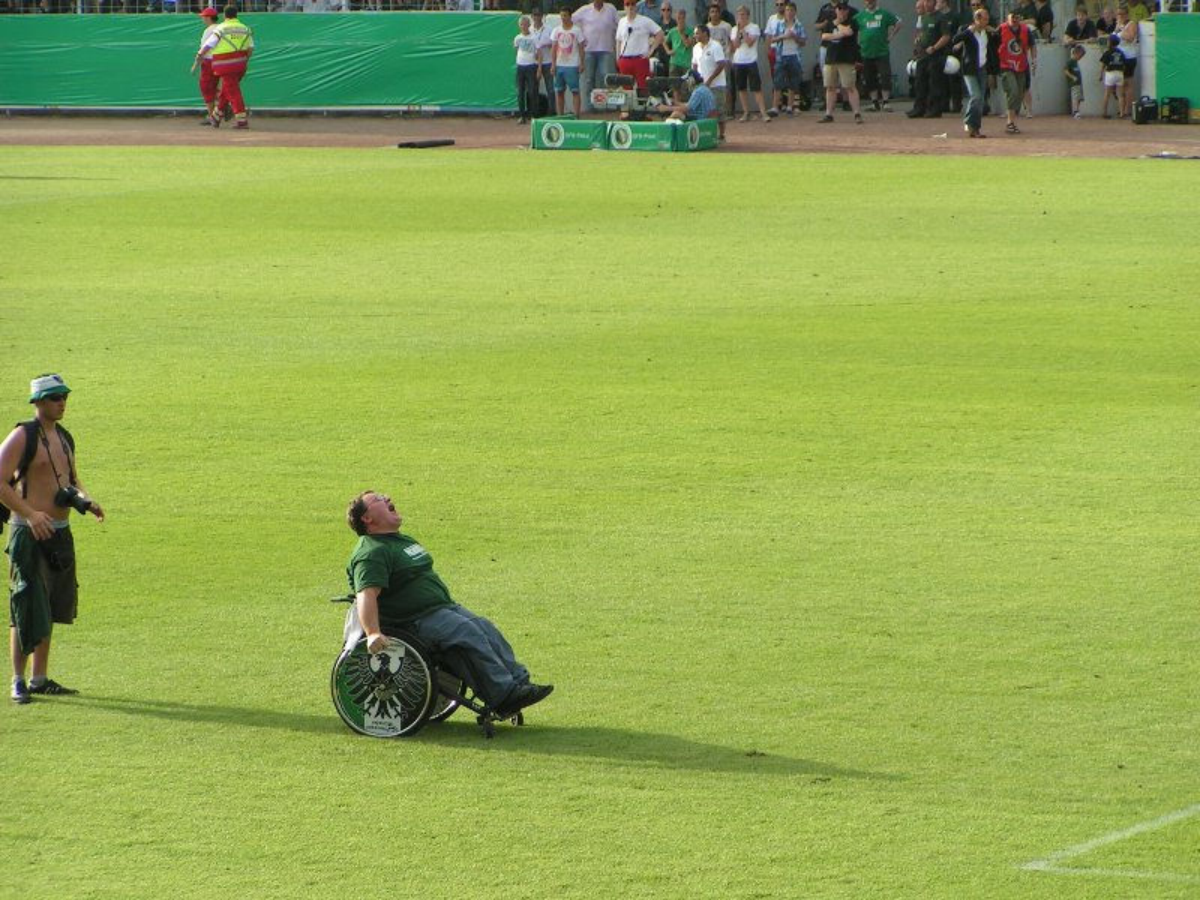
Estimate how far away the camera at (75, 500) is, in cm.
3865.0
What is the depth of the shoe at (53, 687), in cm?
3885.3
